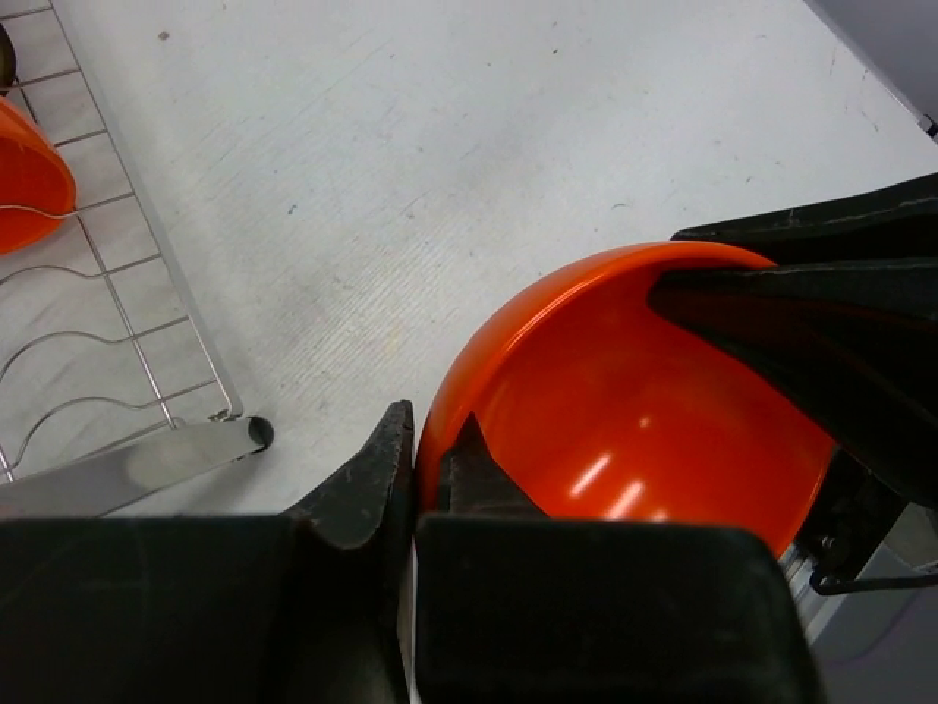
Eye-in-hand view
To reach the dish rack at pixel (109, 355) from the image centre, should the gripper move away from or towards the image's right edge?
Away from.
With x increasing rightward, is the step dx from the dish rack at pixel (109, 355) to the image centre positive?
Yes.
